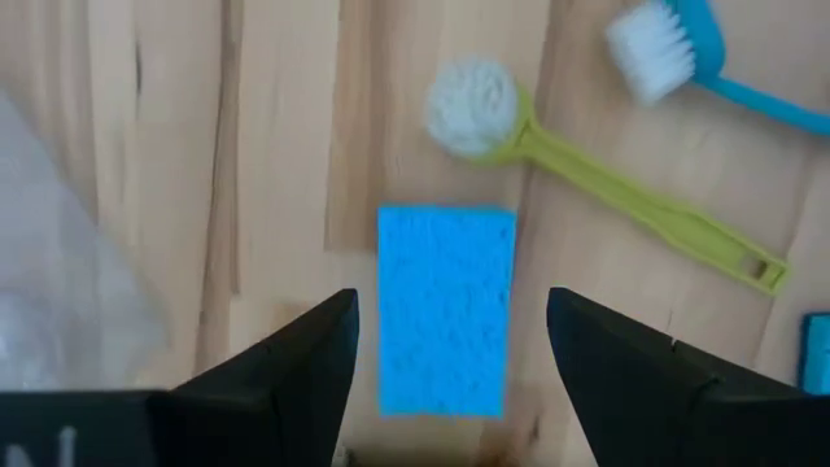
grip width for the blue sponge seen at (445, 245): 6.0 centimetres
the blue sponge seen at (445, 245) actual length: 10.3 centimetres
the blue sponge seen at (445, 245) camera range: 19.2 centimetres
